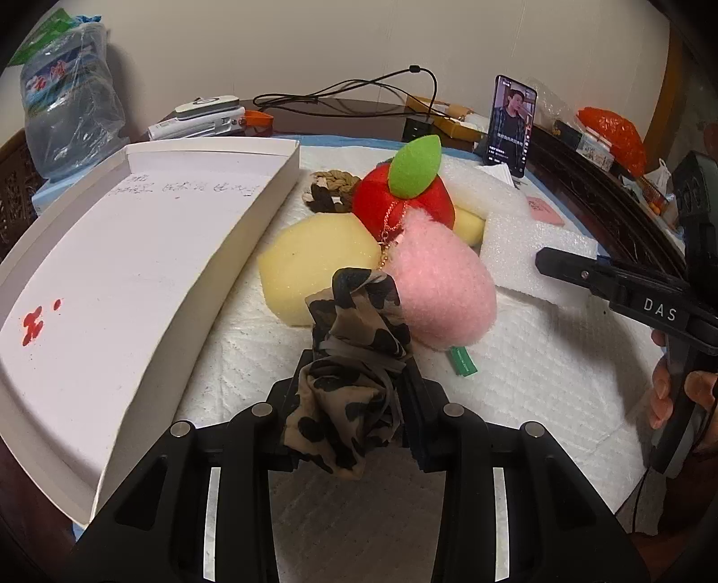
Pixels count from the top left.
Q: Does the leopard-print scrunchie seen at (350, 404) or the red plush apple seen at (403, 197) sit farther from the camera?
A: The red plush apple.
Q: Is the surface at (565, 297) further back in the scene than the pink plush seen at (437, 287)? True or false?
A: True.
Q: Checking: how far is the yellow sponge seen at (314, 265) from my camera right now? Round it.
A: 13 centimetres.
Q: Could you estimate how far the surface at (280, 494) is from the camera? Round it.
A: 9 centimetres.
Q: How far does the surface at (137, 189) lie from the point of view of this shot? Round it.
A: 22 centimetres.
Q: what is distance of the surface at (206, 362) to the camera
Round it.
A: 13 centimetres.
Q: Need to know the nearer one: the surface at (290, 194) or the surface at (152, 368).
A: The surface at (152, 368).
